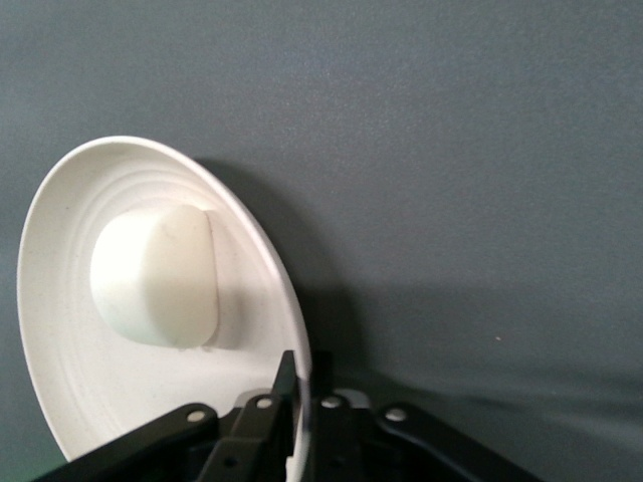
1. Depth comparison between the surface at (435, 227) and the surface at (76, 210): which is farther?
surface at (76, 210)
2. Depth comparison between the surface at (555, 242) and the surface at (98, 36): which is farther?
surface at (98, 36)
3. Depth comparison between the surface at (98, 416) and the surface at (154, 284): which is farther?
surface at (98, 416)
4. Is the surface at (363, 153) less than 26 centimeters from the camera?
yes
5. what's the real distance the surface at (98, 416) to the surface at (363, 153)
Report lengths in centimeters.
21.1
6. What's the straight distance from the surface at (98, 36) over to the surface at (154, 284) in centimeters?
15.1
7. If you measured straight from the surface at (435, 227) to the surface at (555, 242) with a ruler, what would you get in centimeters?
3.8
